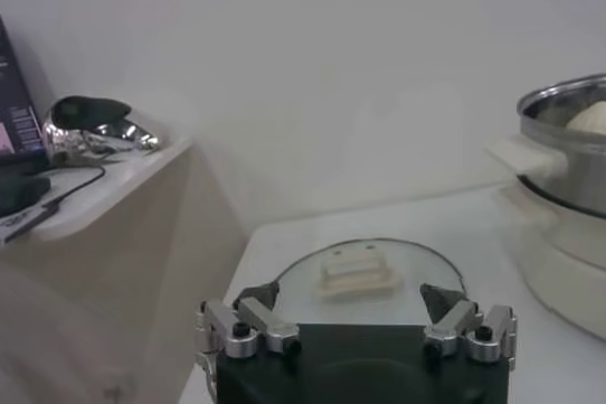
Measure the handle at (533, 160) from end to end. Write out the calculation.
Real span ≈ 7.2 cm
Opposite edges: (496, 144), (562, 173)
Span in pixels = √((562 − 496)² + (173 − 144)²) = 72 px
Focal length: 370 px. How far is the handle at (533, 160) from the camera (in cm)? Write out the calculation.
Distance = focal length × real span ÷ span in pixels = 370 × 7.2 ÷ 72 = 37.0 cm
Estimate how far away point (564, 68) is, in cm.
62.4
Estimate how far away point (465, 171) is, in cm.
70.7
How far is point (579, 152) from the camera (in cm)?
31.0
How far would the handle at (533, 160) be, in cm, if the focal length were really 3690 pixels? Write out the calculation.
Distance = focal length × real span ÷ span in pixels = 3690 × 7.2 ÷ 72 = 369.0 cm
